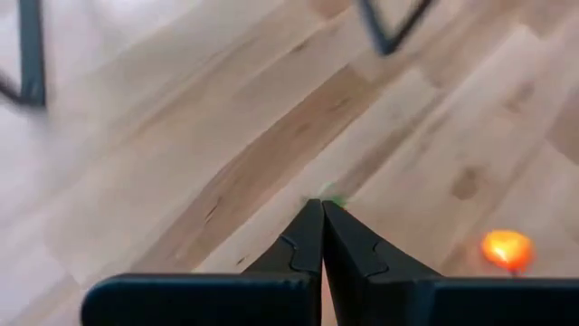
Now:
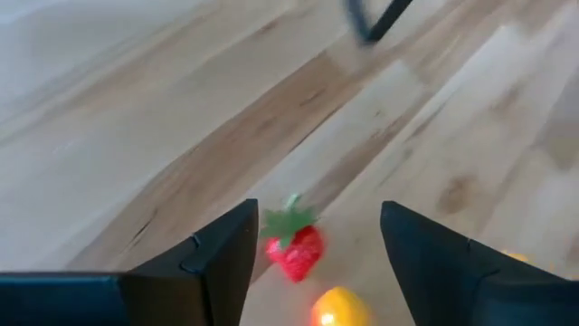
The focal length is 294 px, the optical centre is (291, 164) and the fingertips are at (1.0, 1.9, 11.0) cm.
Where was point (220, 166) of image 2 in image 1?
[267, 162]
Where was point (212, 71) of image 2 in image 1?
[257, 87]
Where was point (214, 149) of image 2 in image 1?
[262, 149]
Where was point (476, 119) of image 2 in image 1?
[488, 117]
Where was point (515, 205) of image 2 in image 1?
[524, 191]
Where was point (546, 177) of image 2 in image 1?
[557, 166]
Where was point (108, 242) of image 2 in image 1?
[185, 224]
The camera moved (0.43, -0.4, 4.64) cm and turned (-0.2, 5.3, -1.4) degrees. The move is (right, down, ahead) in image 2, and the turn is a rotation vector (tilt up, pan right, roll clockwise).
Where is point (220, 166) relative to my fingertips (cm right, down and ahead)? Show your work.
Same point in image 1: (267, 162)
Lens distortion: small
Without the rotation = (267, 162) rotated by (0.2, -5.3, 1.4) degrees = (239, 160)
Shift in x = 239 - 220 = 19 px
Pixels from centre = 239 - 291 = -52 px
Depth = (focal length · move right - pixels from centre · move ahead) / shift = (294 · 0.43 - (-52) · 4.64) / 19 = (126.42 - (-241.28)) / 19 = 367.7 / 19 = 19.4 cm
Right of the camera = (x - centre x) · depth / focal length = (220 - 291) · 19.4 / 294 = -4.7 cm
Down from the camera = (y - centre y) · depth / focal length = (166 - 164) · 19.4 / 294 = 0.1 cm
From the fingertips = (right, down, depth) - fingertips = (-4.7, 0.1, 19.4) - (1.0, 1.9, 11.0) = (-5.7, -1.8, 8.4) cm
Between the fingers? no
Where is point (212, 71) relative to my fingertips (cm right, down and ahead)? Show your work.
Same point in image 1: (257, 87)
Lens distortion: small
Without the rotation = (257, 87) rotated by (0.2, -5.3, 1.4) degrees = (231, 84)
Shift in x = 231 - 212 = 19 px
Pixels from centre = 231 - 291 = -60 px
Depth = (focal length · move right - pixels from centre · move ahead) / shift = (294 · 0.43 - (-60) · 4.64) / 19 = (126.42 - (-278.4)) / 19 = 404.82 / 19 = 21.3 cm
Right of the camera = (x - centre x) · depth / focal length = (212 - 291) · 21.3 / 294 = -5.7 cm
Down from the camera = (y - centre y) · depth / focal length = (71 - 164) · 21.3 / 294 = -6.7 cm
From the fingertips = (right, down, depth) - fingertips = (-5.7, -6.7, 21.3) - (1.0, 1.9, 11.0) = (-6.7, -8.6, 10.3) cm
Between the fingers? no
